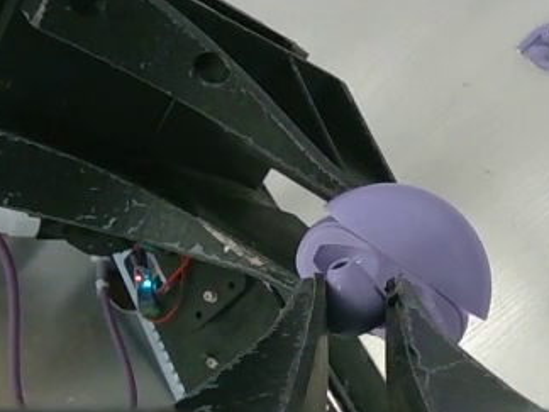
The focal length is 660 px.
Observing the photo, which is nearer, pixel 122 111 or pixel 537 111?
pixel 122 111

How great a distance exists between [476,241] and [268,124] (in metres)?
0.061

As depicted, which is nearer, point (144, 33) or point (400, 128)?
point (144, 33)

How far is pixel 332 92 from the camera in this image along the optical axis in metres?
0.218

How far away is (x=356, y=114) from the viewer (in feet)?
0.702

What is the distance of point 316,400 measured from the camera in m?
0.093

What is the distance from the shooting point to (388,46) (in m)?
0.510

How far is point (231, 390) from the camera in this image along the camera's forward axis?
0.086 m

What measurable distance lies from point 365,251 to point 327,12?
0.436 meters

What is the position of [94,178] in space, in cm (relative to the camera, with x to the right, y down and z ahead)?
(-4.6, -0.7, 18.0)

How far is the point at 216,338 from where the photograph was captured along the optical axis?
545mm

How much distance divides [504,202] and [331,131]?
0.865 ft

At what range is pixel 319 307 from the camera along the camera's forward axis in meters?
0.123

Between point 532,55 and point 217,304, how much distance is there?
0.307 m

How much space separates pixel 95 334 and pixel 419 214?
53.5cm

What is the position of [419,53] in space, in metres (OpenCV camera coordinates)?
(0.110, -0.116, 0.493)

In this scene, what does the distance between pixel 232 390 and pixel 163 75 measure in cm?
10.4

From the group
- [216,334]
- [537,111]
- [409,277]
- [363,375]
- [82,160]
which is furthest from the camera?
[216,334]

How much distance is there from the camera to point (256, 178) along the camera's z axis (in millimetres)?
233

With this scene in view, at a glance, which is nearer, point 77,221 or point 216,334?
point 77,221

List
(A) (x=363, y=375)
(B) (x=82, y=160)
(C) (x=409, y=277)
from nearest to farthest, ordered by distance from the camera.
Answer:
1. (C) (x=409, y=277)
2. (B) (x=82, y=160)
3. (A) (x=363, y=375)

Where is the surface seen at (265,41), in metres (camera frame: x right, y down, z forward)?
(-0.002, -0.049, 0.202)

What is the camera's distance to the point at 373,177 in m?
0.197
